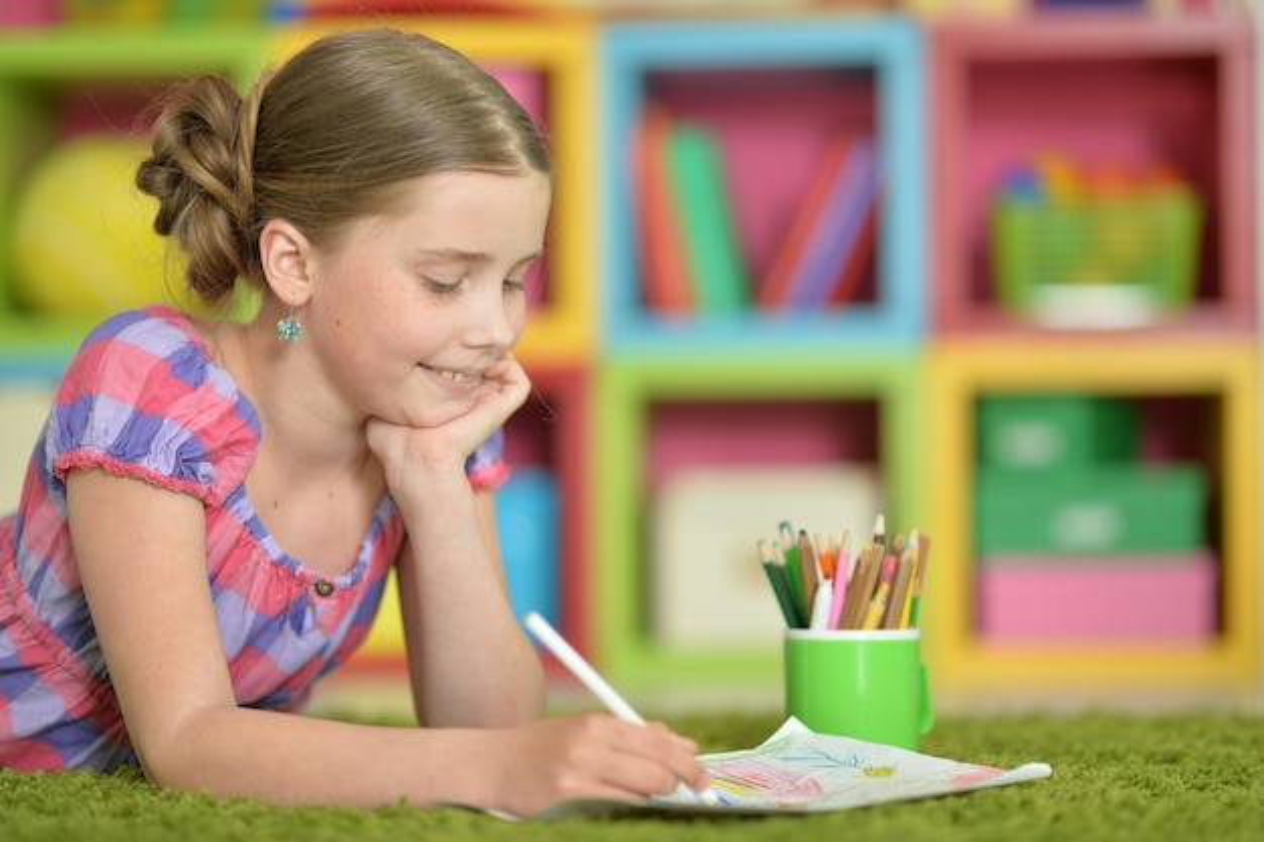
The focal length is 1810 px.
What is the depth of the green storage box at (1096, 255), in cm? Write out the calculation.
Endpoints: (992, 248), (1200, 245)
True span ≈ 29.3 cm
Span in pixels = √((1200 - 992)² + (248 - 245)²) = 208 px
Depth = focal length × true span / span in pixels = 1810 × 29.3 / 208 = 255.0 cm
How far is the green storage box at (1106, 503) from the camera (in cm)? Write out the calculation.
Endpoints: (975, 511), (1207, 507)
True span ≈ 32.6 cm
Span in pixels = √((1207 - 975)² + (511 - 507)²) = 232 px
Depth = focal length × true span / span in pixels = 1810 × 32.6 / 232 = 254.3 cm
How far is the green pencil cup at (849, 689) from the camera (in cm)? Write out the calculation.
Endpoints: (785, 689), (930, 690)
True span ≈ 9.3 cm
Span in pixels = √((930 - 785)² + (690 - 689)²) = 145 px
Depth = focal length × true span / span in pixels = 1810 × 9.3 / 145 = 116.1 cm
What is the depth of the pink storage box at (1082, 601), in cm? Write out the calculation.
Endpoints: (977, 595), (1217, 595)
True span ≈ 33.4 cm
Span in pixels = 1217 - 977 = 240 px
Depth = focal length × true span / span in pixels = 1810 × 33.4 / 240 = 251.9 cm
